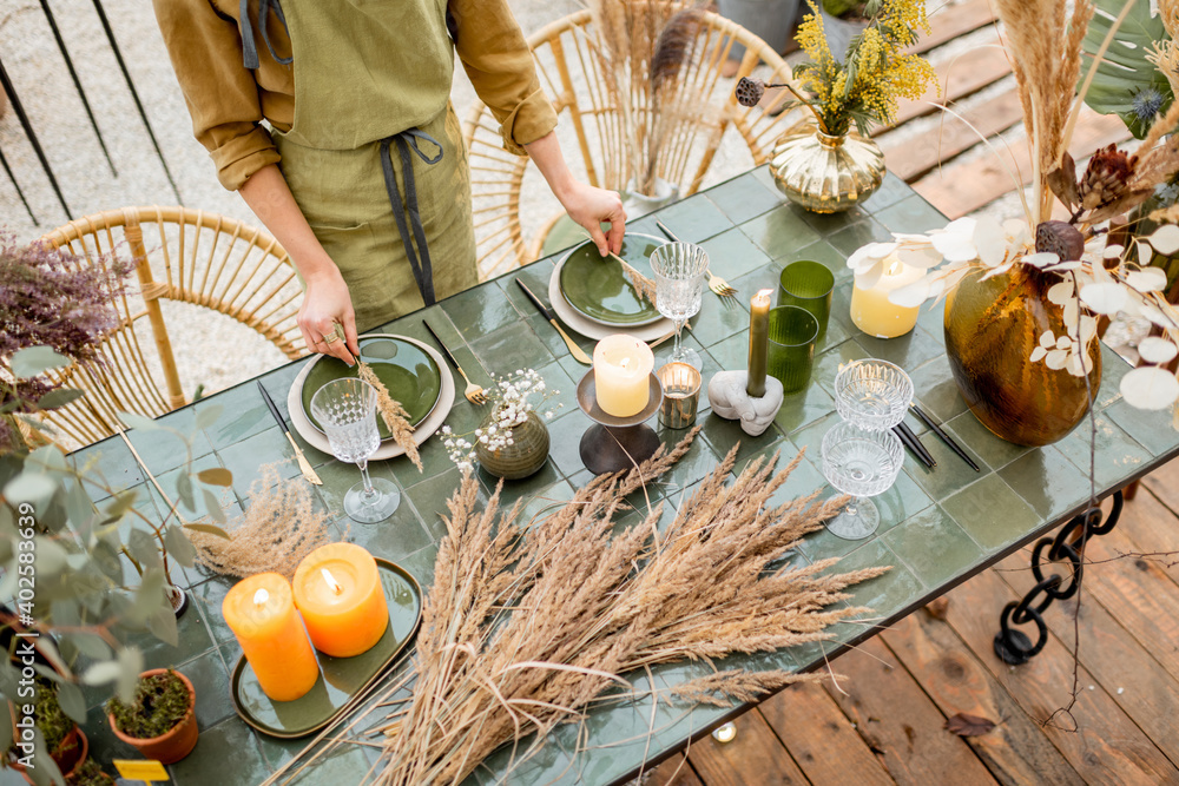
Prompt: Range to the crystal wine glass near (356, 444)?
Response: I'd say 160.3 cm.

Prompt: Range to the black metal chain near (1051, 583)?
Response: I'd say 200.5 cm.

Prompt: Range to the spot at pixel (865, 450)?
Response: I'd say 166.1 cm.

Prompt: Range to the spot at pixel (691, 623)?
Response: I'd say 149.3 cm.

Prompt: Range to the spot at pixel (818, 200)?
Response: I'd say 197.9 cm.

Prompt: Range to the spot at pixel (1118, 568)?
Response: I'd say 235.1 cm.

